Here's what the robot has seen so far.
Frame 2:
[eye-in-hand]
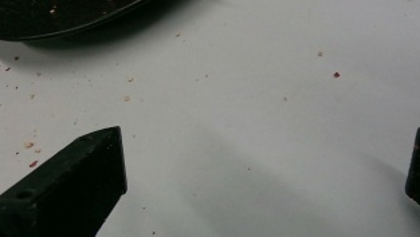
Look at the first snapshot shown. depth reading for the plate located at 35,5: 22.0cm
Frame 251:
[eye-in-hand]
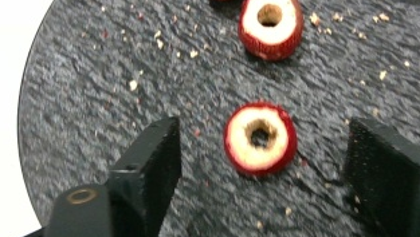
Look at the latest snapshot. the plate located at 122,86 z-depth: 15.5cm
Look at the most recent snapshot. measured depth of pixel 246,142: 11.7cm
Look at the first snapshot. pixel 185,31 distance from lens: 17.7cm
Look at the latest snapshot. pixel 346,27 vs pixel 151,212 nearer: pixel 151,212
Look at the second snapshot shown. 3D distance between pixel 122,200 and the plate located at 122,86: 9.4cm
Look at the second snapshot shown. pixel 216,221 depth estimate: 13.0cm
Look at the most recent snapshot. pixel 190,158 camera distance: 14.1cm
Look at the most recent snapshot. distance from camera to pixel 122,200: 7.1cm
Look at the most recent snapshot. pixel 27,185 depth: 14.2cm
